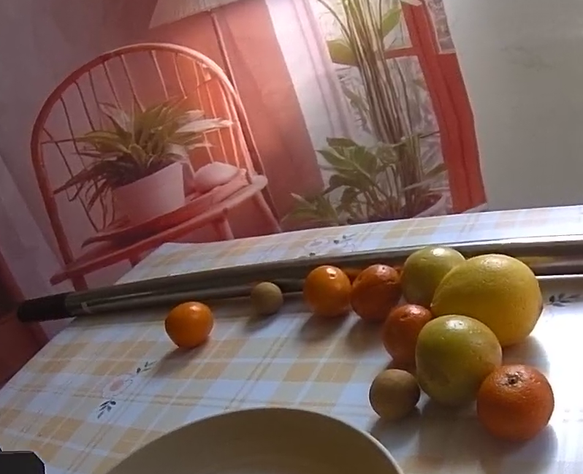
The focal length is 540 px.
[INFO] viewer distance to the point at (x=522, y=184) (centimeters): 138.8
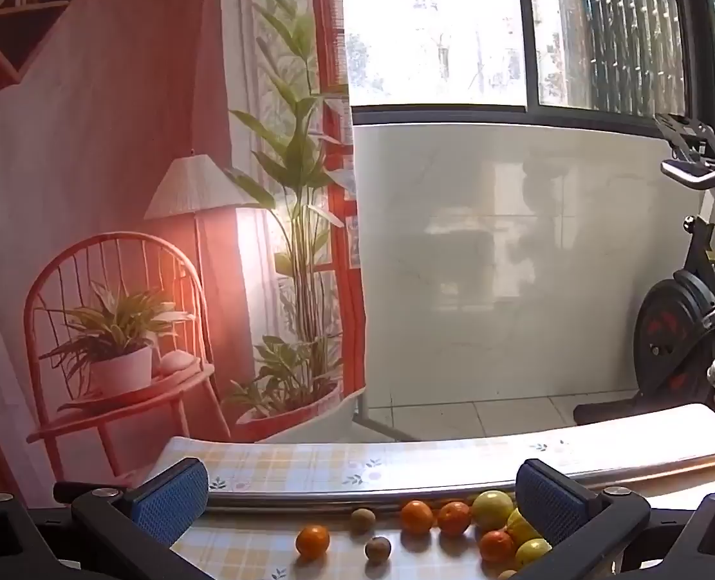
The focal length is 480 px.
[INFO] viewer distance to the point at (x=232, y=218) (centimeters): 107.1
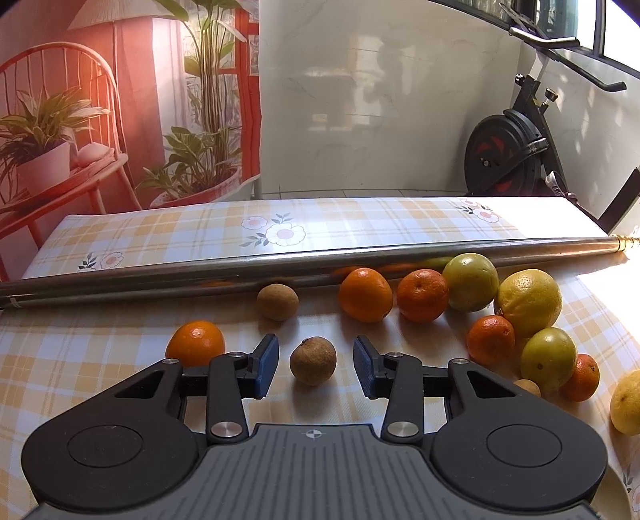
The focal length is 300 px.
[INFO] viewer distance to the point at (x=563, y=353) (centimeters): 14.5
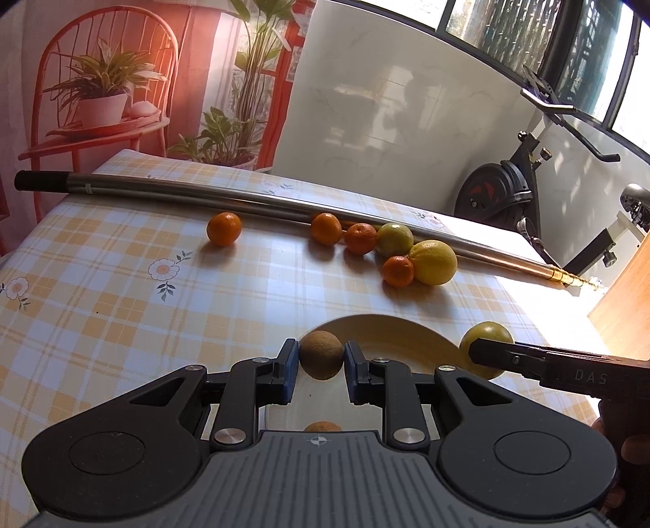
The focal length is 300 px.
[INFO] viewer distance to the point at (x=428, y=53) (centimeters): 106.9
